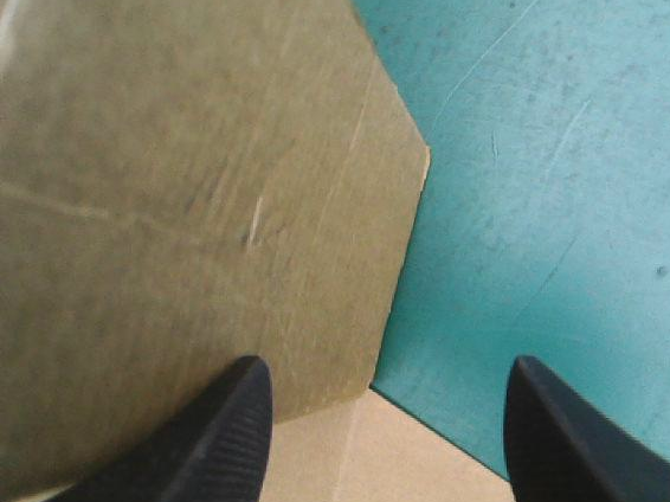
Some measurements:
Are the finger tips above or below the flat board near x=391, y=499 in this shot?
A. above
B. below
A

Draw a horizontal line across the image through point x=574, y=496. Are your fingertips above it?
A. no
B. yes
B

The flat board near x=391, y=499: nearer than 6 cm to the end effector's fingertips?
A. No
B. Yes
A

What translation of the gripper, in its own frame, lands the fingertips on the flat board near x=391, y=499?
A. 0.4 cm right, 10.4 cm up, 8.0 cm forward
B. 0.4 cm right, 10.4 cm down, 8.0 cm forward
B

